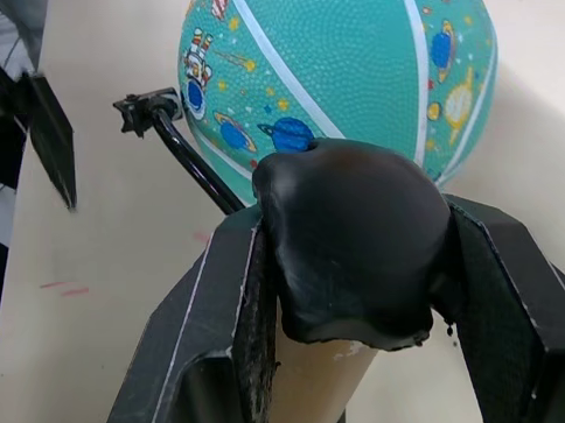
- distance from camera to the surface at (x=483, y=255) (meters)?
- 0.071 meters
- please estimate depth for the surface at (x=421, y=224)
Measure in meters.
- 0.080 meters
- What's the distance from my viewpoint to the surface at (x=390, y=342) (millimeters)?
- 78 millimeters
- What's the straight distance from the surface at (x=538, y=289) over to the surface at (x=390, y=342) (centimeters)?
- 2.6 centimeters
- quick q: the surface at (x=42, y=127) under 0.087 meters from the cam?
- nope
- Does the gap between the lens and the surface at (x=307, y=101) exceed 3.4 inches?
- yep
